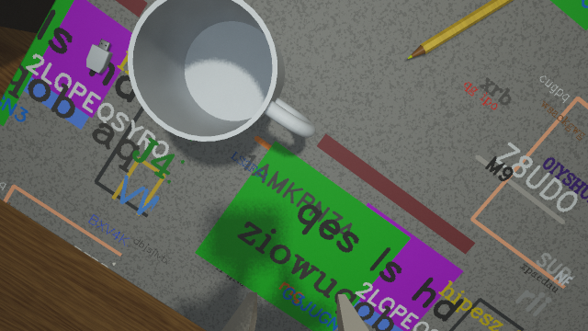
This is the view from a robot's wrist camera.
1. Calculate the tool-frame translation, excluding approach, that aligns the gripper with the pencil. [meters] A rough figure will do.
Right: 0.13 meters; up: 0.12 meters.
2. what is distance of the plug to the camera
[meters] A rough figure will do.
0.32 meters.
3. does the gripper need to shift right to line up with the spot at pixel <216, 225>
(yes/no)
No.
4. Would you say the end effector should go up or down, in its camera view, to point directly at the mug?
Up.
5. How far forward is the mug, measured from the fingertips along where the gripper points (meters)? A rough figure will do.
0.21 meters.
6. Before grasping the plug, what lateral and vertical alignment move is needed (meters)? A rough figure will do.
Left: 0.17 meters; up: 0.09 meters.
